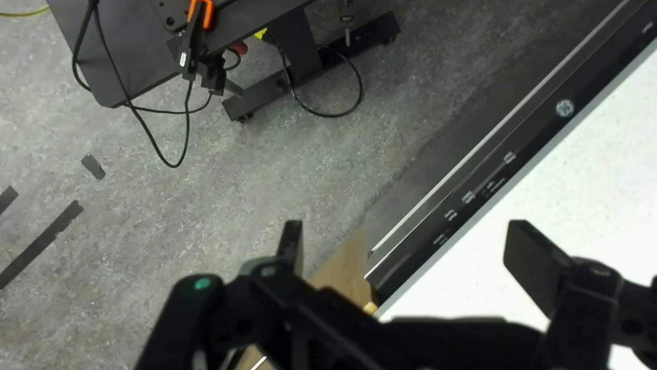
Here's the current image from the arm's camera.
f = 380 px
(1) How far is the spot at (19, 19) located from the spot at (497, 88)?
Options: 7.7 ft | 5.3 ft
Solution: 5.3 ft
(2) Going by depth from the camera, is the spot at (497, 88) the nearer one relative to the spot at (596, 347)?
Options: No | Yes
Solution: No
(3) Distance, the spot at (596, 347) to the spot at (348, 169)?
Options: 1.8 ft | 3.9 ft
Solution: 3.9 ft
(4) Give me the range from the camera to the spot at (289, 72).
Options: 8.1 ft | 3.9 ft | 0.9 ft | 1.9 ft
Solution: 3.9 ft
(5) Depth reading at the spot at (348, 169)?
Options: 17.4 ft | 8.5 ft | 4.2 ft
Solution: 4.2 ft
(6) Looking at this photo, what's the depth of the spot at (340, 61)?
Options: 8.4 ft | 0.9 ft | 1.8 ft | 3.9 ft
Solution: 3.9 ft
